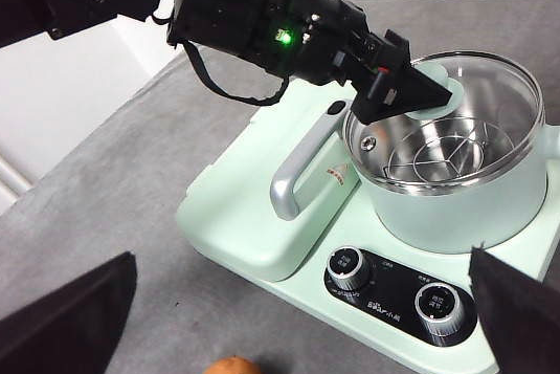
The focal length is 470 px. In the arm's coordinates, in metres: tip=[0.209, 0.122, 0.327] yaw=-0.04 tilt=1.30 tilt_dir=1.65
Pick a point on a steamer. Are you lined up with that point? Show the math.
Steamer: at (451, 206)
Where the gripper would land if lowered straight down: below the image
Gap right in the image ≈ 0.043 m
Gap up in the image ≈ 0.171 m
Image right, in the arm's axes = (cos(yaw), sin(yaw)) = (cos(-0.04), sin(-0.04)) = (0.999, -0.040)
Image up, in the arm's axes = (-sin(yaw), cos(yaw)) = (0.040, 0.999)
Move = gap right × image right + gap up × image up = 0.043 × (0.999, -0.040) + 0.171 × (0.040, 0.999) = (0.050, 0.169) m
Target = tip + move = (0.209, 0.122) + (0.050, 0.169) = (0.259, 0.291) m
Length of the move = √(0.050² + 0.169²) = 0.176 m
Lined up (within 0.02 m)? 0.176 ≥ 0.02, so no
